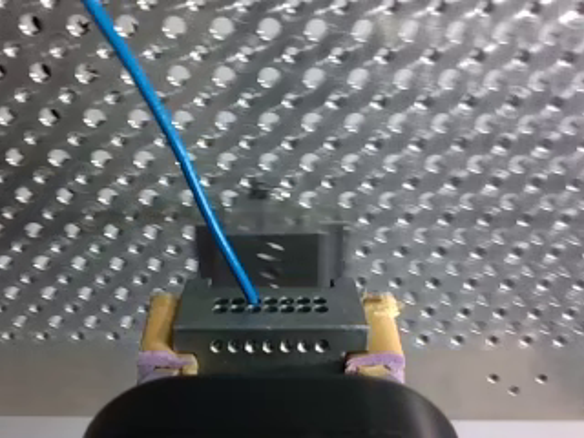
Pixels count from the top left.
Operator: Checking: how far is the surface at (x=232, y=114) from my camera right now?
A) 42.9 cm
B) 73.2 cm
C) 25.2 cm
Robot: C
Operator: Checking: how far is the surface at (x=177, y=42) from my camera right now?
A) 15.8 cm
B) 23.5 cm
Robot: B
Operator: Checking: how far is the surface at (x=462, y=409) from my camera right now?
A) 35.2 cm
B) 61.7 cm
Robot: A
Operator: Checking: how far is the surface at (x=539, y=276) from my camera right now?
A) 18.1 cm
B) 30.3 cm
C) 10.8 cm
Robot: B
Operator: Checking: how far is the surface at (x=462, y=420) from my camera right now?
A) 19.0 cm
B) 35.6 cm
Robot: B
